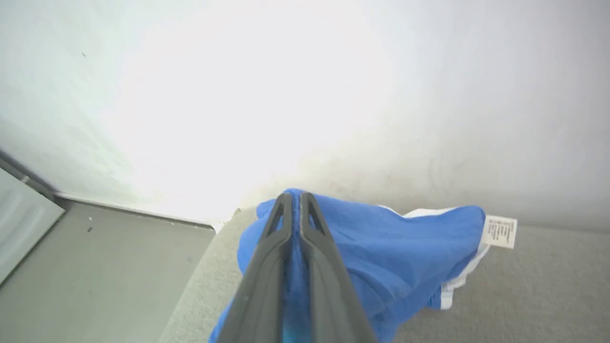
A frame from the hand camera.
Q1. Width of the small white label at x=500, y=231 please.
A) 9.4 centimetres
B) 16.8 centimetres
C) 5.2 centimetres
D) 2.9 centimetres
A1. D) 2.9 centimetres

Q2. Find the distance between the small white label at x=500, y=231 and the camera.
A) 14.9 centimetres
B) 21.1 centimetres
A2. B) 21.1 centimetres

